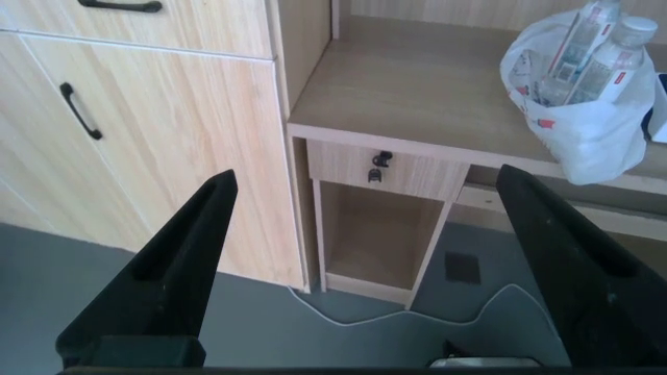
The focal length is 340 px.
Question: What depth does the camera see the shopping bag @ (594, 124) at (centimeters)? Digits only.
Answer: 41.7

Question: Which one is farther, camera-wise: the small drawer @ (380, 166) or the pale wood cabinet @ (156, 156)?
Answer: pale wood cabinet

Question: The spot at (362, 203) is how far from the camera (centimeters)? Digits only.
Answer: 105.9

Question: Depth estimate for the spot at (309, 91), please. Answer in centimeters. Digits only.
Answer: 59.2

